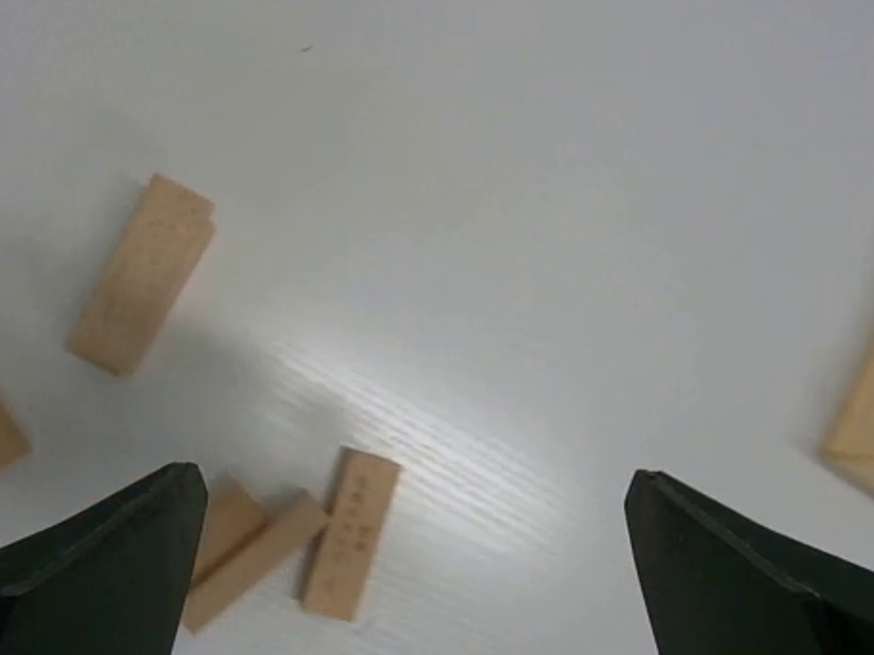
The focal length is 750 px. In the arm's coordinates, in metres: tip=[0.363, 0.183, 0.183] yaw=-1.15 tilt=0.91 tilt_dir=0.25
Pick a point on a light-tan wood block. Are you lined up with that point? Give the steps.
Light-tan wood block: at (342, 564)
Spot straight below the gripper: (319, 444)
Gap right in the picture ≈ 0.009 m
Gap up in the picture ≈ -0.053 m
Picture right, in the arm's axes = (cos(yaw), sin(yaw)) = (cos(-1.15), sin(-1.15)) = (0.408, -0.913)
Picture up, in the arm's axes = (-sin(yaw), cos(yaw)) = (0.913, 0.408)
Move = gap right · picture right + gap up · picture up = 0.009 · (0.408, -0.913) + (-0.053) · (0.913, 0.408) = (-0.045, -0.030) m
New position = tip + move = (0.363, 0.183) + (-0.045, -0.030) = (0.318, 0.153) m
Length of the move = √((-0.045)² + (-0.030)²) = 0.054 m
Lined up (within 0.02 m)? 0.054 ≥ 0.02, so no
